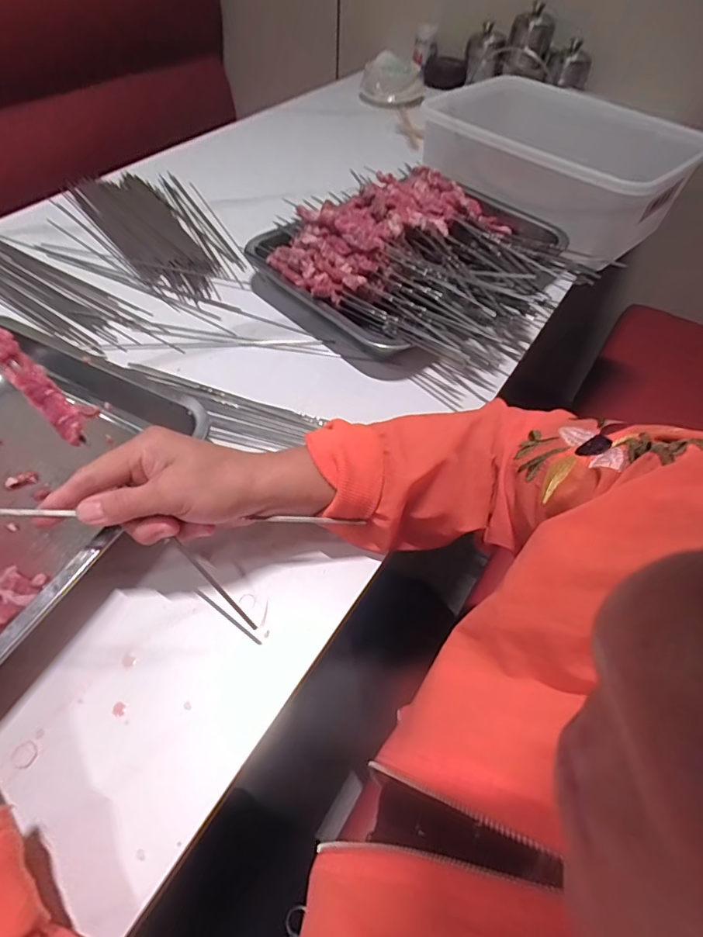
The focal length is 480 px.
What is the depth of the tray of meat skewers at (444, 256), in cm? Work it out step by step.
Opposite edges: (246, 247), (599, 274)
Real span: about 43.2 cm
Apparent span = sqrt((599 - 246)^2 + (274 - 247)^2) = 354 px
Distance = focal length * real span / apparent span = 480 * 43.2 / 354 = 58.6 cm
